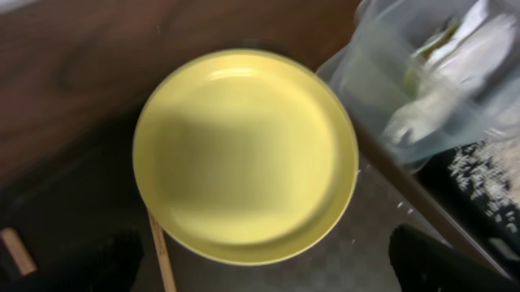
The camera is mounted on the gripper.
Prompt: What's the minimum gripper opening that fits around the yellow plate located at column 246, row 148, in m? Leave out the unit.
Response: 0.184

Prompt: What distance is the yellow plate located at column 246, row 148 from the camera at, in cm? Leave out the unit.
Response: 23.3

